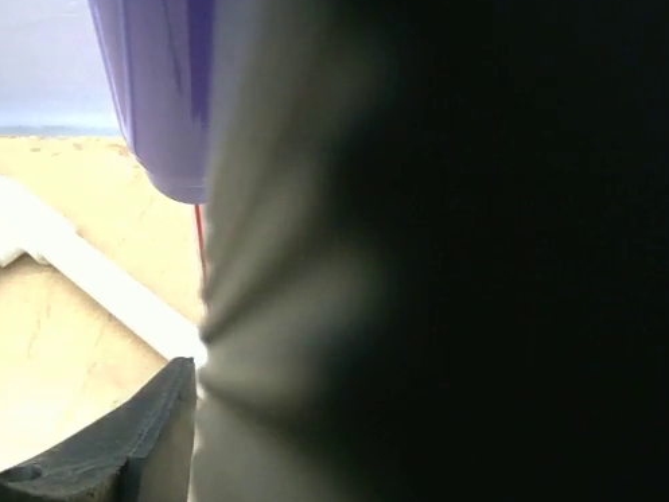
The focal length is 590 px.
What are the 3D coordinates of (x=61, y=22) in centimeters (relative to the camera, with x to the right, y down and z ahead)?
(-21.1, -17.8, 43.1)

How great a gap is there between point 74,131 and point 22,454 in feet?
0.956

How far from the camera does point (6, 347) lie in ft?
1.089

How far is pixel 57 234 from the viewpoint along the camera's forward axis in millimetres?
359

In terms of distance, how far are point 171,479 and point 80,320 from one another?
0.987 ft

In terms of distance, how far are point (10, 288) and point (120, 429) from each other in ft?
1.071

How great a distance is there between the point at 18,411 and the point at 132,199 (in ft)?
0.591

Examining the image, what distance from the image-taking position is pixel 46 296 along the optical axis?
361mm

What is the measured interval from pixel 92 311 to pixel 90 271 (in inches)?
1.14

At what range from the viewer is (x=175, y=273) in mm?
387

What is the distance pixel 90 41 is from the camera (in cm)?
44.5

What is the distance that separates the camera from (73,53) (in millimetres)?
450

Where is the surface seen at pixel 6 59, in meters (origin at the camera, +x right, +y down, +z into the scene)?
(-0.266, -0.156, 0.444)

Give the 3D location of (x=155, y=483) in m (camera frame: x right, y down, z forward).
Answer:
(-0.023, 0.030, 0.072)

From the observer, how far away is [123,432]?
0.088 meters

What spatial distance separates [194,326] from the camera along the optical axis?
33.8 centimetres

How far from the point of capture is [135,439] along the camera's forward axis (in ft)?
0.280
